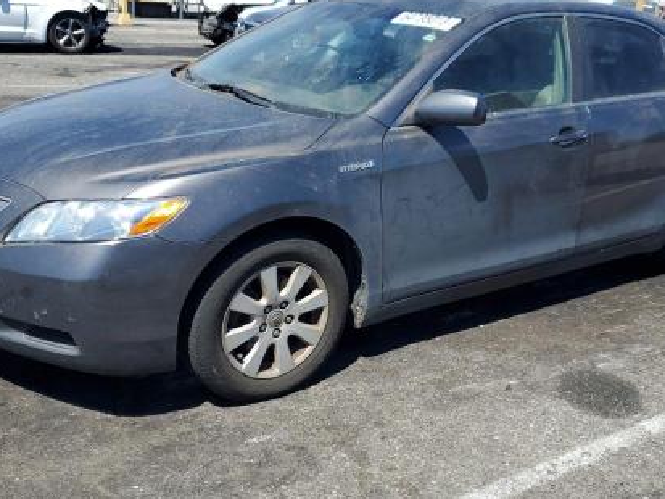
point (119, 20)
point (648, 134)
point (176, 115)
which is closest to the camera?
point (176, 115)

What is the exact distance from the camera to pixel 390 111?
378cm

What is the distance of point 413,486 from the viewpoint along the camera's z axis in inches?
125

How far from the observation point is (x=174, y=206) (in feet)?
10.7

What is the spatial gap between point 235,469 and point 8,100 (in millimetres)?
8653

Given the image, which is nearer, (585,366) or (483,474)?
(483,474)

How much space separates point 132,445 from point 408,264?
1371 mm

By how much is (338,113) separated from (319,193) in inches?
18.8

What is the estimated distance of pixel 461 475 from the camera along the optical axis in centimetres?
324

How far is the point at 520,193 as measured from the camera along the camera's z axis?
13.7 ft

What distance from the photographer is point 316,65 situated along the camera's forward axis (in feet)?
13.9

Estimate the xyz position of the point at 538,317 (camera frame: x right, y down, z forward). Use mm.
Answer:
(1093, 362, 4736)

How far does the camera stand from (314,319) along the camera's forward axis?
3735 millimetres

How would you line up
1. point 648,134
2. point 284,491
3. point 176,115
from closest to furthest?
point 284,491
point 176,115
point 648,134

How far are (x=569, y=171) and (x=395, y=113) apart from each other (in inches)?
42.5

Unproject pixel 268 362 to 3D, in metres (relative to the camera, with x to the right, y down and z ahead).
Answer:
(-0.26, 0.46, 3.68)

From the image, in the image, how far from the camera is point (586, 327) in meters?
4.63

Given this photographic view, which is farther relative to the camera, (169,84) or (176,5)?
(176,5)

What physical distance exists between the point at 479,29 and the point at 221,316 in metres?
1.82

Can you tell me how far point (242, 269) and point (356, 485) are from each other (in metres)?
0.90

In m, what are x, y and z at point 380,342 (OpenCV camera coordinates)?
(0.23, 0.45, 4.34)

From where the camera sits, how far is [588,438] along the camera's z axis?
3.54 m

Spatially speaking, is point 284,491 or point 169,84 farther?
point 169,84
